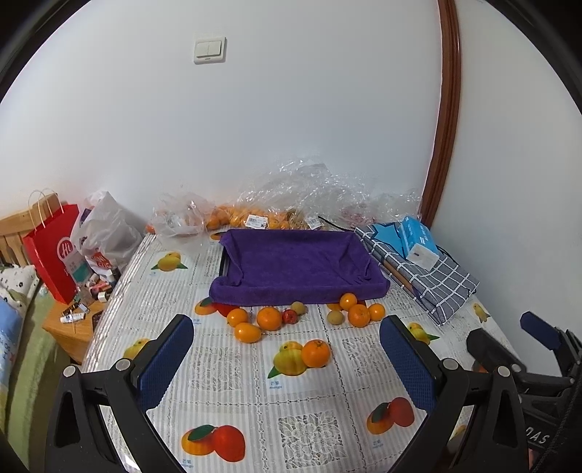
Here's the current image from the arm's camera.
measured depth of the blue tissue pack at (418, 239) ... 49.2 cm
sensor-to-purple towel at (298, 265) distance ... 49.9 cm
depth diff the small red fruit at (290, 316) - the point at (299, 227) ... -24.0 cm
